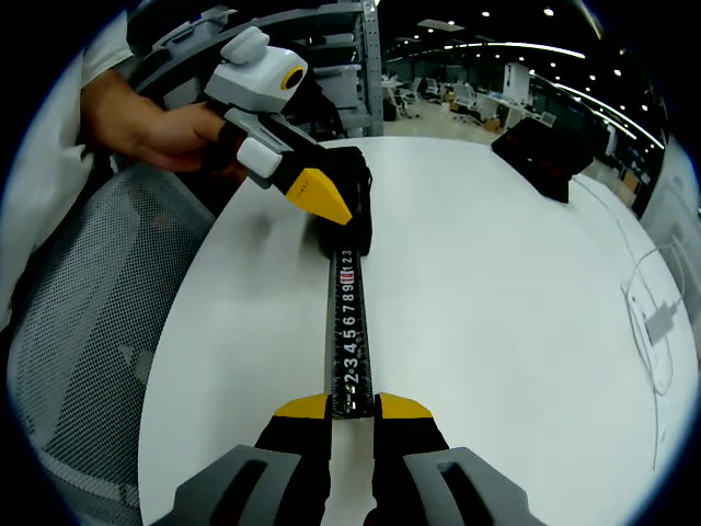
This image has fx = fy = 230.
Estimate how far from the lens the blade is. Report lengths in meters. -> approx. 0.137 m
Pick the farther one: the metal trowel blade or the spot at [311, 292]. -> no metal trowel blade in this image
